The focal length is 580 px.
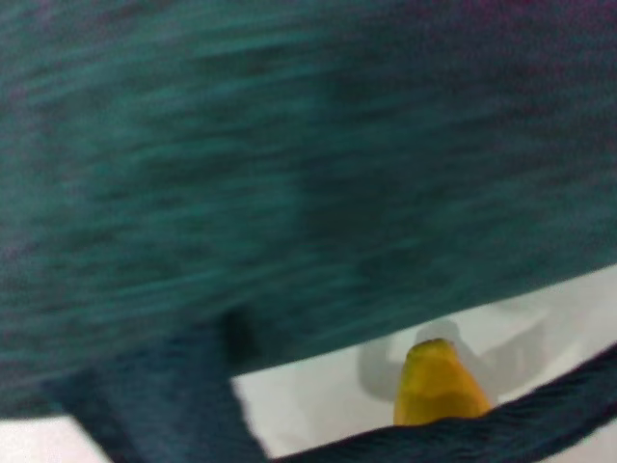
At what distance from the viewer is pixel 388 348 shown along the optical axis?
8.04 inches

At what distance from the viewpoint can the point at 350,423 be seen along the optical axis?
20.3cm

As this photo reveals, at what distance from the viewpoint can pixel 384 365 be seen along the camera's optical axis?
204 millimetres

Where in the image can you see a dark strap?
(501,424)

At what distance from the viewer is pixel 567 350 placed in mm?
199

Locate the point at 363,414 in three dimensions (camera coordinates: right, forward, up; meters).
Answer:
(0.017, 0.203, -0.063)

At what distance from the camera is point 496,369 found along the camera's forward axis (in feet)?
0.660

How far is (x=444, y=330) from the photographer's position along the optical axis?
0.667 ft

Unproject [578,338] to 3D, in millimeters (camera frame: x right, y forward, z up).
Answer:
(89, 199, -35)

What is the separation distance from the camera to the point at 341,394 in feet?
0.669

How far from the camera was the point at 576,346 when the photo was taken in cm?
19.9
